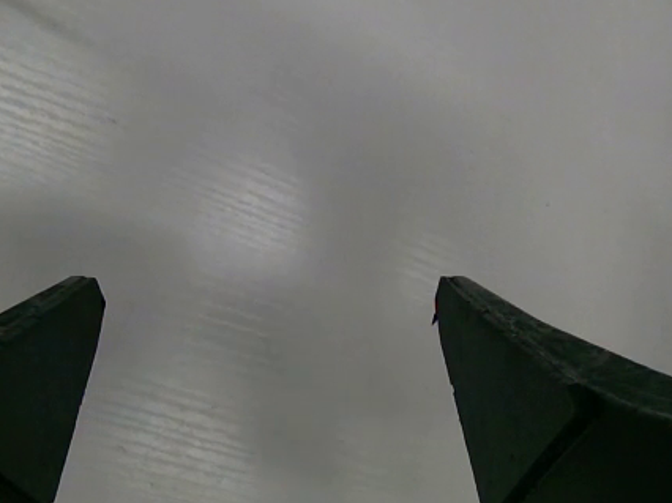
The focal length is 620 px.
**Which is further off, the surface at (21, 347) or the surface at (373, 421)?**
The surface at (373, 421)

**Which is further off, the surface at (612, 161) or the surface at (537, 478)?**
The surface at (612, 161)

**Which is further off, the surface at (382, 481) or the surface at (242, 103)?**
The surface at (382, 481)

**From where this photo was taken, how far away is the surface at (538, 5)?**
12.0 inches

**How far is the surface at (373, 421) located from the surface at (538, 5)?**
8.5 inches

